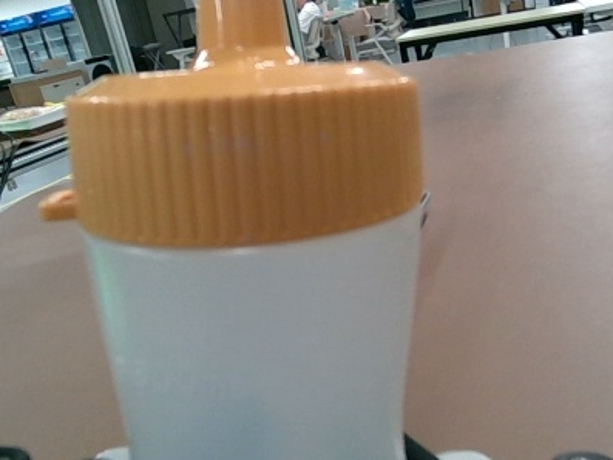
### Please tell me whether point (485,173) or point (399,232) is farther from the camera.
point (485,173)

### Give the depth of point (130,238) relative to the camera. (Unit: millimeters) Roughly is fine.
75

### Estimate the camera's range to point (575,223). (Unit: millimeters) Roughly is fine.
481

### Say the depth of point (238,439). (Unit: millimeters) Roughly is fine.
80

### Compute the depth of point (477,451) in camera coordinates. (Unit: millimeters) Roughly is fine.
280

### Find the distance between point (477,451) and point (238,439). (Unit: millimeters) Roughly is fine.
232

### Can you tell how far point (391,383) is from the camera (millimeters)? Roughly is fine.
88

